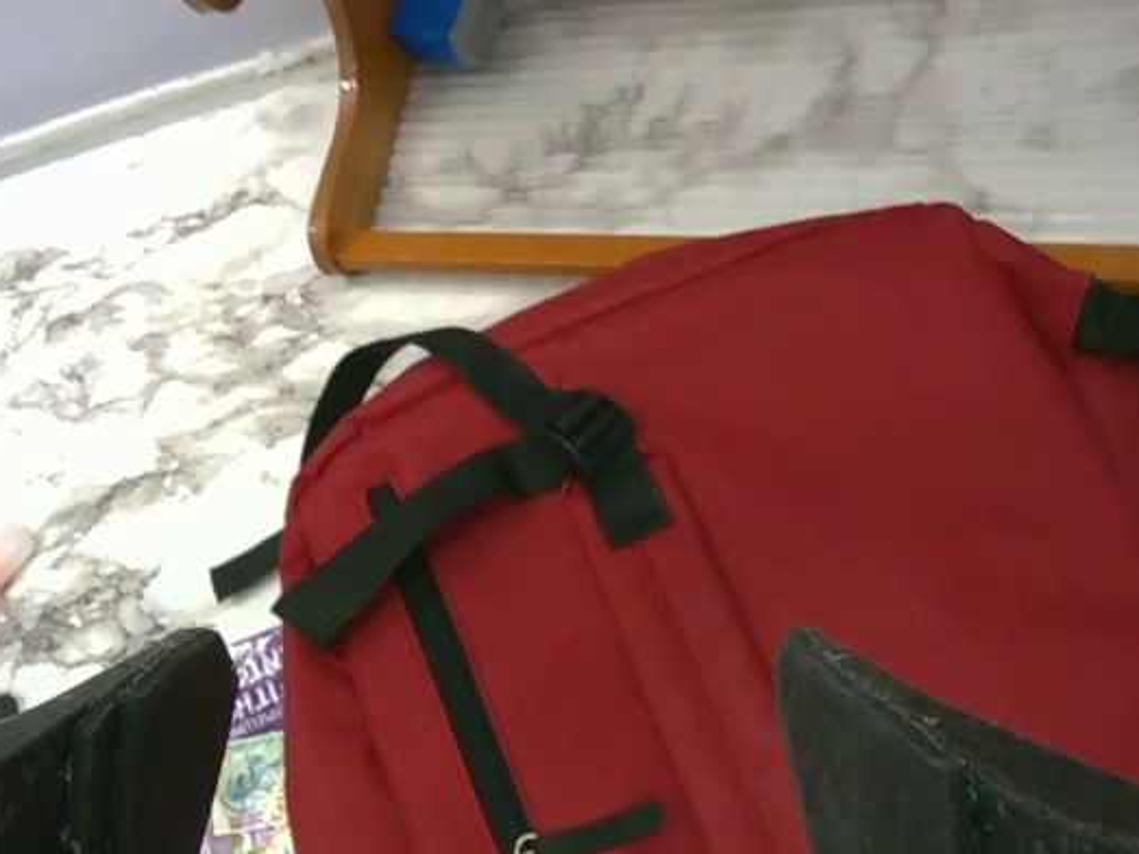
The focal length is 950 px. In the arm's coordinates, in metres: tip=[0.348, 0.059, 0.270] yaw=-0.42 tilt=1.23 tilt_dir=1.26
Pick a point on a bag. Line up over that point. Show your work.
Bag: pixel (909, 438)
Spot straight below the gripper: (685, 766)
Gap right in the picture ≈ 0.088 m
Gap up in the picture ≈ 0.115 m
Picture right, in the arm's axes = (cos(yaw), sin(yaw)) = (cos(-0.42), sin(-0.42)) = (0.913, -0.408)
Picture up, in the arm's axes = (-sin(yaw), cos(yaw)) = (0.408, 0.913)
Move = gap right × picture right + gap up × picture up = 0.088 × (0.913, -0.408) + 0.115 × (0.408, 0.913) = (0.127, 0.069) m
Target = tip + move = (0.348, 0.059) + (0.127, 0.069) = (0.475, 0.128) m
Length of the move = √(0.127² + 0.069²) = 0.145 m
Already lined up (within 0.02 m)? 0.145 ≥ 0.02, so no
